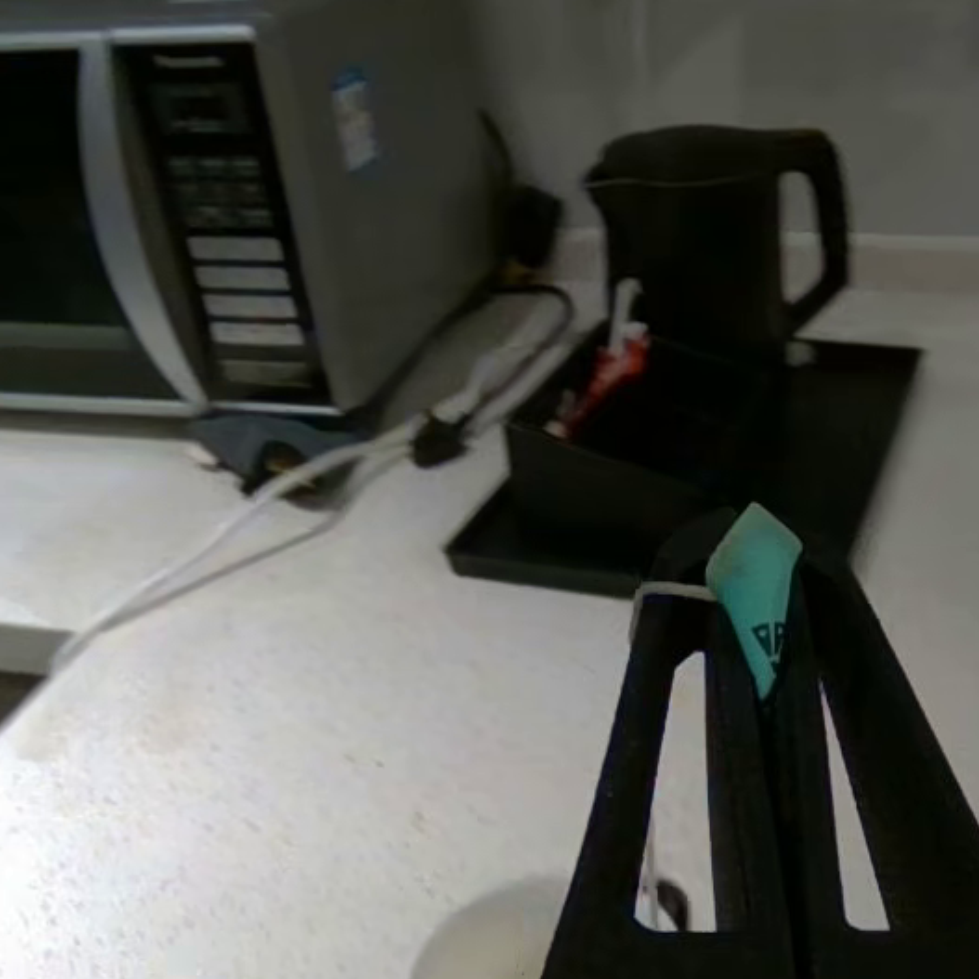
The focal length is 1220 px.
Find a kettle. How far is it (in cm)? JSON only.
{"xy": [688, 179], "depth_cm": 77.5}
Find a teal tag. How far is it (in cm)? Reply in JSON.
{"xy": [755, 560], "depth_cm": 10.5}
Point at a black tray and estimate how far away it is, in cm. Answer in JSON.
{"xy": [812, 470], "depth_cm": 80.7}
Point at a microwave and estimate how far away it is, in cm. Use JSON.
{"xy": [101, 188], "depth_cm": 77.1}
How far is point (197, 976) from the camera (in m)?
0.508
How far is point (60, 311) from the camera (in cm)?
86.1
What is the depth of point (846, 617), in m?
0.115
